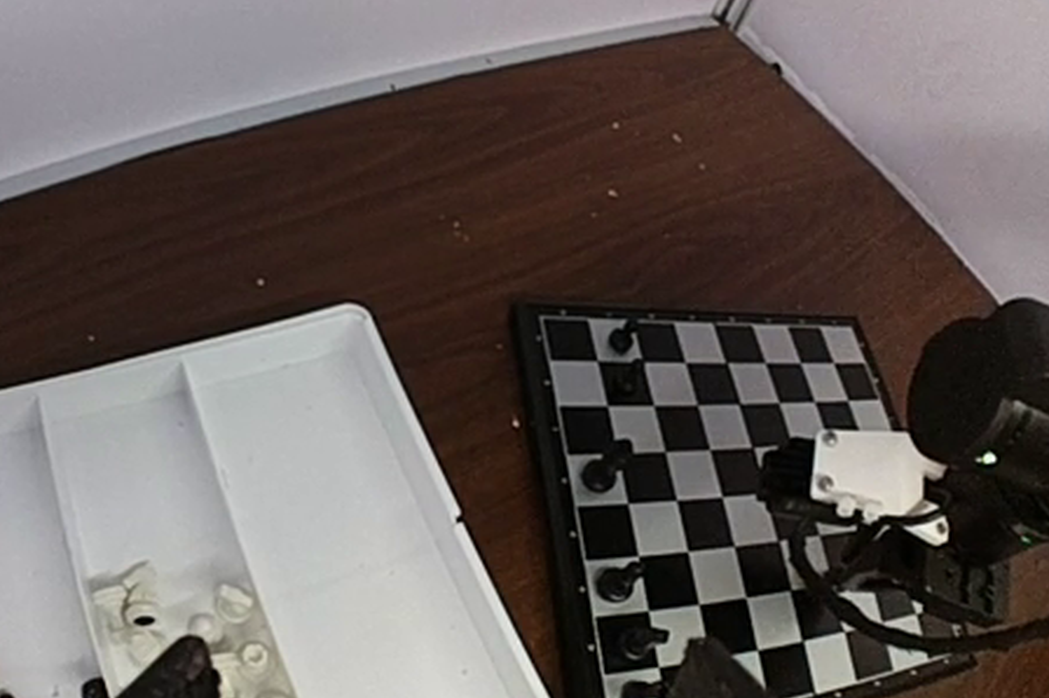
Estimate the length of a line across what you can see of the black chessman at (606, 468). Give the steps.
True size: about 3.4 cm
Endpoints: (588, 487), (631, 444)
Size in pixels = sqrt((631 - 588)^2 + (487 - 444)^2) = 61 px
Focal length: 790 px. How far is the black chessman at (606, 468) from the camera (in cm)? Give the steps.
Distance = focal length * true size / size in pixels = 790 * 3.4 / 61 = 44.0 cm
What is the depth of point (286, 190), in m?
0.536
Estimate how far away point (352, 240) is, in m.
0.521
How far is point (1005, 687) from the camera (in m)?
0.392
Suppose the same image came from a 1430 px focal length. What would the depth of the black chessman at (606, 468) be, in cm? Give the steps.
Distance = focal length * true size / size in pixels = 1430 * 3.4 / 61 = 79.7 cm
